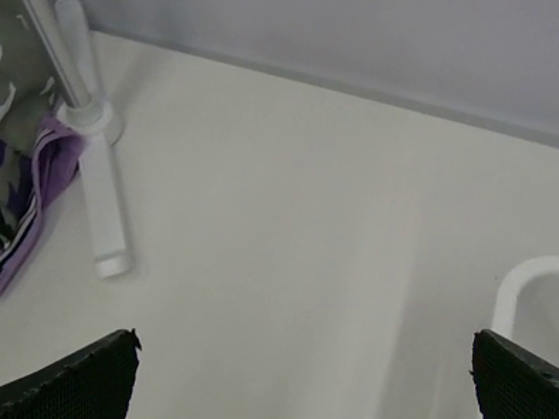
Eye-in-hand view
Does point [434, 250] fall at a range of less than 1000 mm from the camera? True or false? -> true
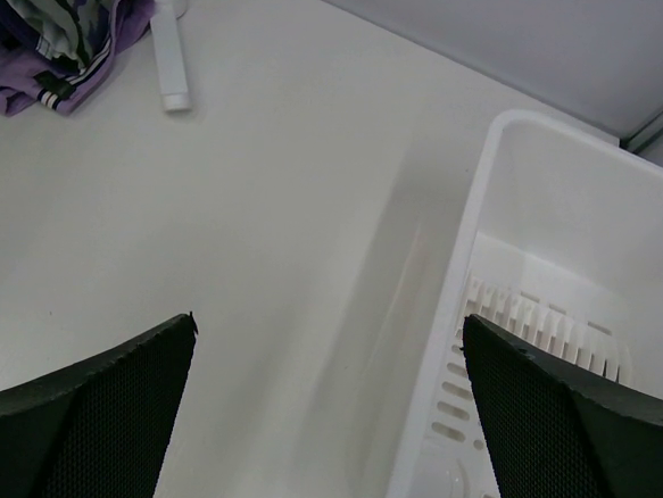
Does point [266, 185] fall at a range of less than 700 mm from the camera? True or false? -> true
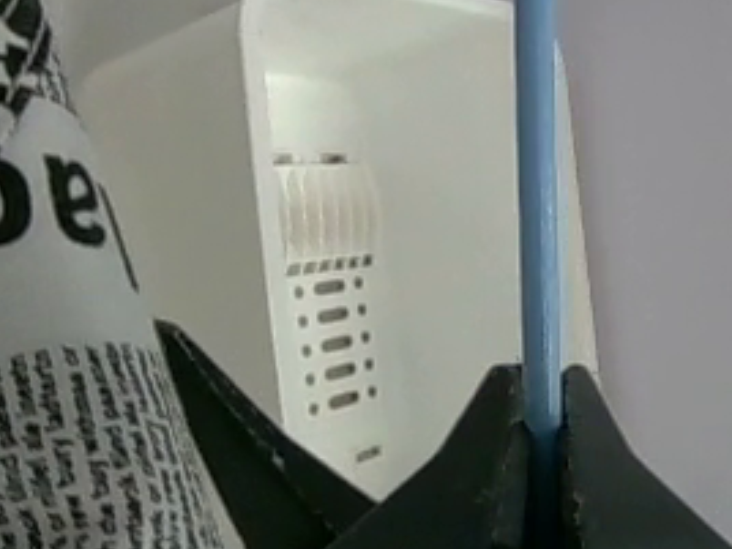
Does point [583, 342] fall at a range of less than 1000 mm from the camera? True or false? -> true
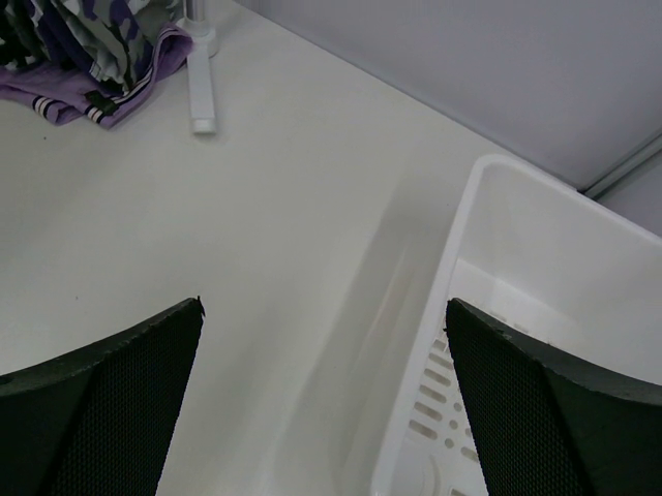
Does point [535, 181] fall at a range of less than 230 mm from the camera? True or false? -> false
